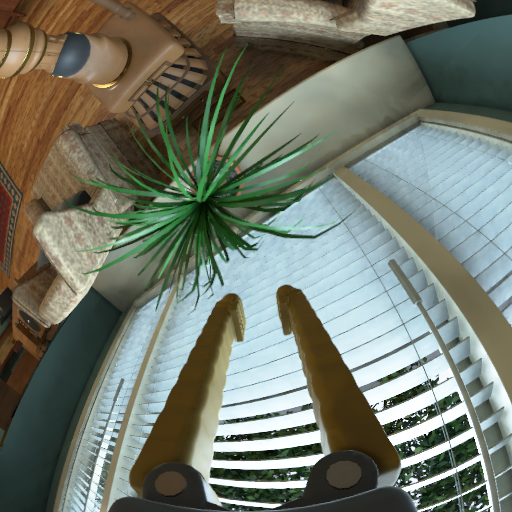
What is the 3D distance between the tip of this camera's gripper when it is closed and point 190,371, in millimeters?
129

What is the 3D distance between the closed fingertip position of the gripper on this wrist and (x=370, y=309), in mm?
256

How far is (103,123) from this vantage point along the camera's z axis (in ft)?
3.428

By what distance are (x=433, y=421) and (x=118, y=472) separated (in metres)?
0.774

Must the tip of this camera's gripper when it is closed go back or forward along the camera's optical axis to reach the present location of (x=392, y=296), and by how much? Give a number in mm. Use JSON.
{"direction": "forward", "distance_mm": 130}

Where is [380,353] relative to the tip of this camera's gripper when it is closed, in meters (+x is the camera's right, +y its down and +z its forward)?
(0.203, 0.108, 0.091)

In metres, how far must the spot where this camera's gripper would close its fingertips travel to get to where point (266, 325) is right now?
0.313

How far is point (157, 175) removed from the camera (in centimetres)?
139.9

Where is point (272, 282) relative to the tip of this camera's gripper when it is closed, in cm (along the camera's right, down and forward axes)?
(4.2, 2.1, 41.7)

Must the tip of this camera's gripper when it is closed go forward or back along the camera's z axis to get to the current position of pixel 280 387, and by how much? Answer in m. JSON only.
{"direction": "forward", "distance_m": 0.159}

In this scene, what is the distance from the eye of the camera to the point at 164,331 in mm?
851

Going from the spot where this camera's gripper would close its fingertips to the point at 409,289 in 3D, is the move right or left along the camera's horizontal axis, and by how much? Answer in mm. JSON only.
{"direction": "right", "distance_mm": 217}

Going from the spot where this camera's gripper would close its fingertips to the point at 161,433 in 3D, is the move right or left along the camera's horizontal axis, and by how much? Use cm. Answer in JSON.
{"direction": "left", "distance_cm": 3.9}

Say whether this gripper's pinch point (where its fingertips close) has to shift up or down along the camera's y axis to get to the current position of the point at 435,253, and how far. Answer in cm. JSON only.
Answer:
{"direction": "up", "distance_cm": 5.9}

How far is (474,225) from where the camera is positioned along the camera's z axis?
306 millimetres

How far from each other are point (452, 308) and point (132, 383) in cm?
102.0

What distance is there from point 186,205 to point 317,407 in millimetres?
581

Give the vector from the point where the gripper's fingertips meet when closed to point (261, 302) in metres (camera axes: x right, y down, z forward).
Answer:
(0.010, 0.067, 0.361)

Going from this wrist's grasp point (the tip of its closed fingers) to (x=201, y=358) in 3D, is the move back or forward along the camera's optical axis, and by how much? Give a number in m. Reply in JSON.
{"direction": "back", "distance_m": 0.109}

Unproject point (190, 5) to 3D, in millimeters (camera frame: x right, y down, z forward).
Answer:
(-410, -1567, 757)
